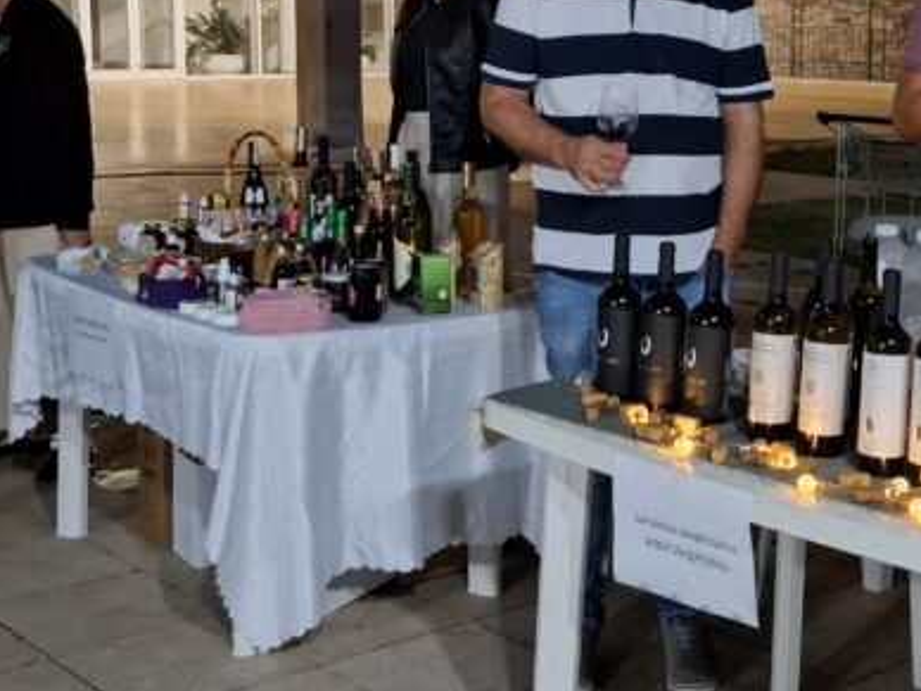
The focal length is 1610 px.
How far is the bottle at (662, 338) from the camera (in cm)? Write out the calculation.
Edge pixels: (668, 243), (656, 413)
True size ≈ 29.5 cm
Size in pixels = √((668 - 656)² + (413 - 243)²) = 170 px
Depth = focal length · true size / size in pixels = 1610 · 29.5 / 170 = 279.4 cm
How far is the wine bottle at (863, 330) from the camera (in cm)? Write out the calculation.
Edge pixels: (857, 242), (855, 416)
True size ≈ 29.0 cm
Size in pixels = √((857 - 855)² + (416 - 242)²) = 174 px
Depth = focal length · true size / size in pixels = 1610 · 29.0 / 174 = 268.3 cm
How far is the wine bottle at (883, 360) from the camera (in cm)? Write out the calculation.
Edge pixels: (891, 269), (880, 477)
True size ≈ 31.2 cm
Size in pixels = √((891 - 880)² + (477 - 269)²) = 208 px
Depth = focal length · true size / size in pixels = 1610 · 31.2 / 208 = 241.5 cm
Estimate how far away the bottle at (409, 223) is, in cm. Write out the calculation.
Edge pixels: (410, 155), (407, 295)
True size ≈ 33.1 cm
Size in pixels = √((410 - 407)² + (295 - 155)²) = 140 px
Depth = focal length · true size / size in pixels = 1610 · 33.1 / 140 = 380.6 cm
